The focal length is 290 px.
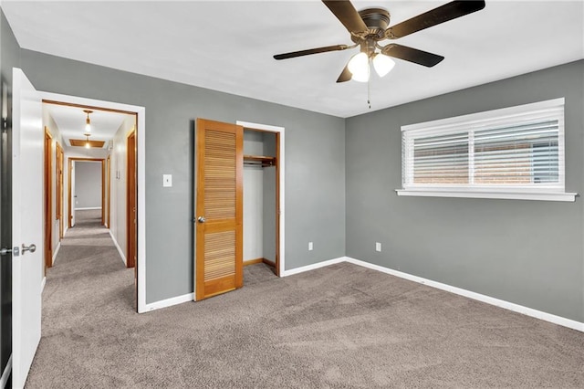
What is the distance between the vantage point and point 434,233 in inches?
148

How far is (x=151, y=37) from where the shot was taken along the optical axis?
2.27m

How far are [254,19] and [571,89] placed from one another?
9.60 ft

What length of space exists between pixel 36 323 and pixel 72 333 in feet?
1.33

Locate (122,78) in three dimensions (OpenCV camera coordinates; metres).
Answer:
(-1.67, -1.14, 2.89)

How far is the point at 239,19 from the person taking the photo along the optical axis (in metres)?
2.02

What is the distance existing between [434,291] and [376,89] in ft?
8.32

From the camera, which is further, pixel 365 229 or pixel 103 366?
pixel 365 229

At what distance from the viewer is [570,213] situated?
8.91ft

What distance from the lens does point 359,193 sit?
4727mm

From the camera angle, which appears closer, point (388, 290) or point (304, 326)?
point (304, 326)

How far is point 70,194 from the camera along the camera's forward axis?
9.17 meters

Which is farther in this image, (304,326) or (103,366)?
(304,326)

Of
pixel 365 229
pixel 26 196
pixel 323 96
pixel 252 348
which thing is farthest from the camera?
pixel 365 229

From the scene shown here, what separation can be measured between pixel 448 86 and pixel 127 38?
3250mm

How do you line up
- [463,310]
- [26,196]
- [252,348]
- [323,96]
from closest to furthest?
[26,196] < [252,348] < [463,310] < [323,96]

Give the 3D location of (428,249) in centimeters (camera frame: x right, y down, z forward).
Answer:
(177, 72, 381)

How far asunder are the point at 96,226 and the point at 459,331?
9.52 meters

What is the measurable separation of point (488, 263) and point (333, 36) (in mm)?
2899

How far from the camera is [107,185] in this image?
8.24m

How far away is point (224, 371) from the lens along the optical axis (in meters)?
2.08

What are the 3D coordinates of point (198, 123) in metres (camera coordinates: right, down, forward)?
(-1.03, -0.78, 3.23)

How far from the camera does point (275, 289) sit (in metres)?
3.65
